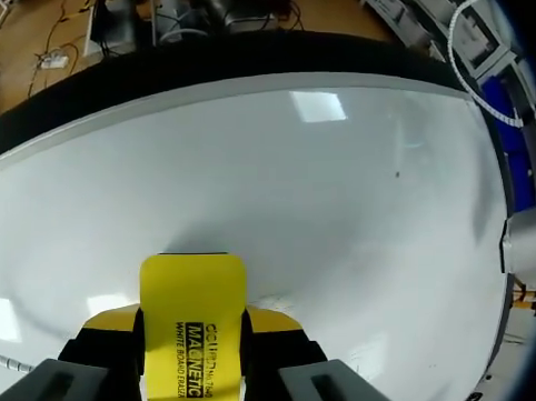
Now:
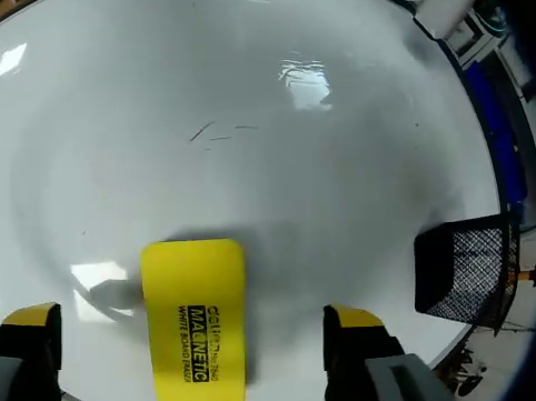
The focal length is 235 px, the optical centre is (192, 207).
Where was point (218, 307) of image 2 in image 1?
moved
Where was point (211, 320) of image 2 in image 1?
moved
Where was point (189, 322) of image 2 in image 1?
moved
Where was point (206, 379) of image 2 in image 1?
moved
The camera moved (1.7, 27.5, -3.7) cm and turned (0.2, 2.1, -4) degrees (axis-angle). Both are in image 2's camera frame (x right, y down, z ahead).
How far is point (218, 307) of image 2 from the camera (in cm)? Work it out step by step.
Same point in image 1: it moved, so can't triangulate
Depth by eye ≈ 10.5 cm
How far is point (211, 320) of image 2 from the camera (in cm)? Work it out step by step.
Same point in image 1: it moved, so can't triangulate
Depth by eye ≈ 10.4 cm
